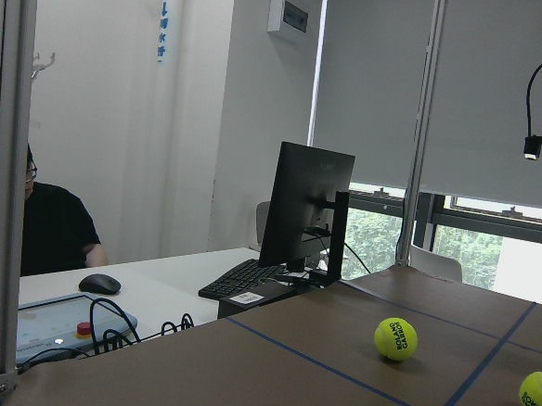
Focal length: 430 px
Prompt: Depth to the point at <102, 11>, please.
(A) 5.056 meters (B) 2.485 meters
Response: (B)

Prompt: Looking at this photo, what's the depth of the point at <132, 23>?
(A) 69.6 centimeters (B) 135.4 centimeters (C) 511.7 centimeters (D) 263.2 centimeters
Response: (D)

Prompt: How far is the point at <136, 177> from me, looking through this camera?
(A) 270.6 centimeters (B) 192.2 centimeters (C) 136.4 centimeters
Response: (A)

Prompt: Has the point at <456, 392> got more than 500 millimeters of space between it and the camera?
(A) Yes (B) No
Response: (A)

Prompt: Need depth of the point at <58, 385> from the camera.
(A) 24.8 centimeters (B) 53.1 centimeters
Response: (B)

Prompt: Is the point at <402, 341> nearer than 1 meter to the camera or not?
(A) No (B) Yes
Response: (B)

